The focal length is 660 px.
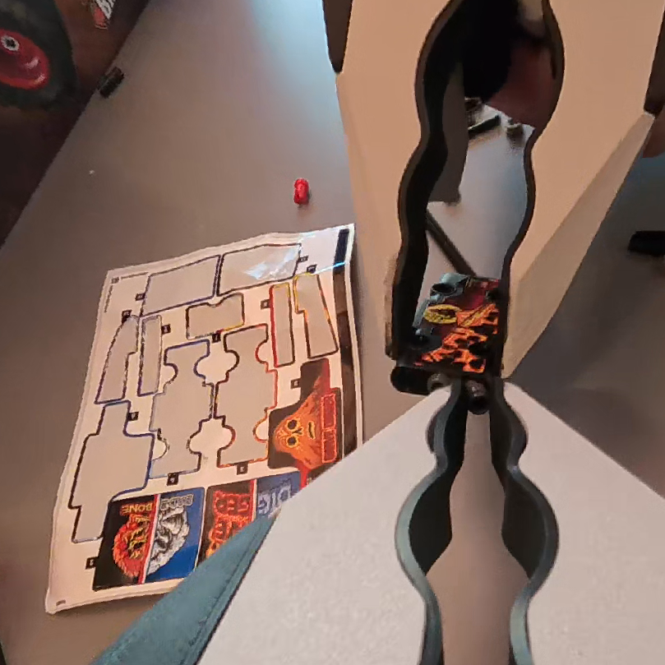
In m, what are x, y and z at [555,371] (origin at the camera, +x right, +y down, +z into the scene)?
(0.074, 0.013, 0.209)

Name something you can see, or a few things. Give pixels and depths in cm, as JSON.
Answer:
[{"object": "panel", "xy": [455, 330], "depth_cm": 16.5}, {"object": "sticker sheet", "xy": [212, 415], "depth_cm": 24.7}]

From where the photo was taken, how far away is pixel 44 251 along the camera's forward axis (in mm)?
334

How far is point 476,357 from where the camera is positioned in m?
0.15

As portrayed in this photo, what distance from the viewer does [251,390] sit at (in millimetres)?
248

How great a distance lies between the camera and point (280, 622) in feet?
0.25

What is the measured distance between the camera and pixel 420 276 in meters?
0.17

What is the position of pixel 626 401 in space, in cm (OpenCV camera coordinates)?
(9.3, 2.1, 19.3)

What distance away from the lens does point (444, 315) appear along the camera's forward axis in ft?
0.56

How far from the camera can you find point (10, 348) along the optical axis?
0.30 m

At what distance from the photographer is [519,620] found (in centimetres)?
7.1
